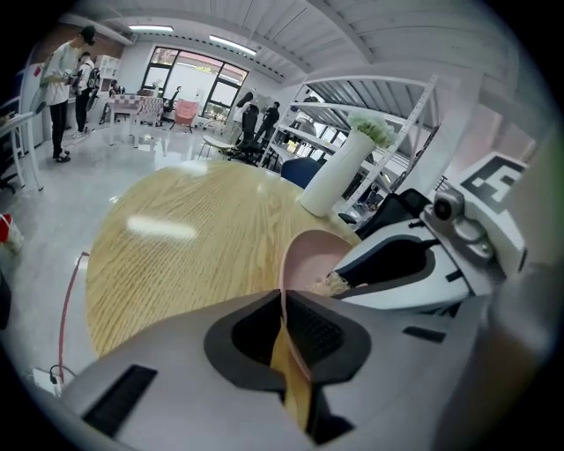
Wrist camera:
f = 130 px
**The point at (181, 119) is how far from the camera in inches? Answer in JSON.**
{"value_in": 98.0}

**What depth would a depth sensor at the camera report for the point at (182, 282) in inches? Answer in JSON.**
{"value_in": 3.9}

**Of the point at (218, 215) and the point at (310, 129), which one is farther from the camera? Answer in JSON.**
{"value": "point at (310, 129)"}

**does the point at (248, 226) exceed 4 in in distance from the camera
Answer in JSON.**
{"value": true}

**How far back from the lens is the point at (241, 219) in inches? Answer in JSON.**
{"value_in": 7.9}

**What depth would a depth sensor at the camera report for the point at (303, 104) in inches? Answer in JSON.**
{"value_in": 58.6}

